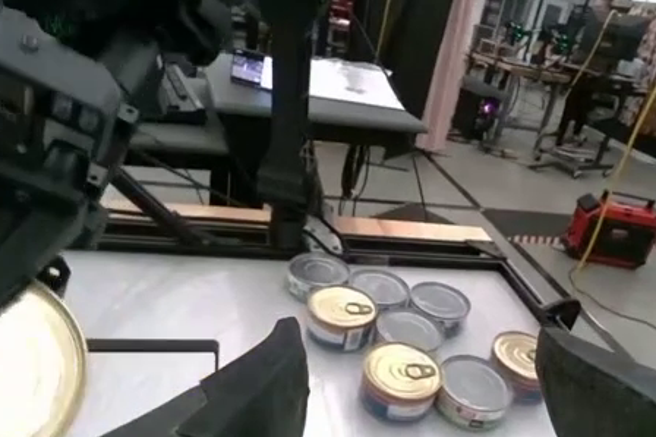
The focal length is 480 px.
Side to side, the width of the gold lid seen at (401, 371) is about three inches.
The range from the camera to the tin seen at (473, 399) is twenty inches.
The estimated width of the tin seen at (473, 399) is three inches.
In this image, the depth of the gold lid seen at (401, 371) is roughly twenty inches.
